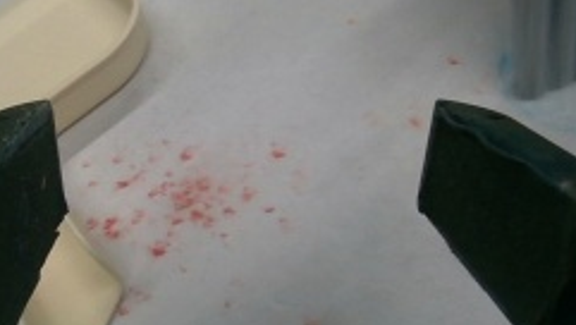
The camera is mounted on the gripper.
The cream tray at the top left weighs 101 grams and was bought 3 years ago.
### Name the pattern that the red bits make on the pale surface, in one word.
Speckled

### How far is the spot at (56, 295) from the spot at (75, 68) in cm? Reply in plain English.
The distance from the spot at (56, 295) to the spot at (75, 68) is 10.7cm.

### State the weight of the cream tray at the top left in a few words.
101 grams

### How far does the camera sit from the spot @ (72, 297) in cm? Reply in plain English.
The spot @ (72, 297) lies at roughly 14.5cm from the camera.

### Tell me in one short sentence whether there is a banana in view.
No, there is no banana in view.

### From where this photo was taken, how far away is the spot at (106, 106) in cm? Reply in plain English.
Measured from the camera, the spot at (106, 106) is 19.8cm away.

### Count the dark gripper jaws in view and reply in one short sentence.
There are two dark gripper jaws.

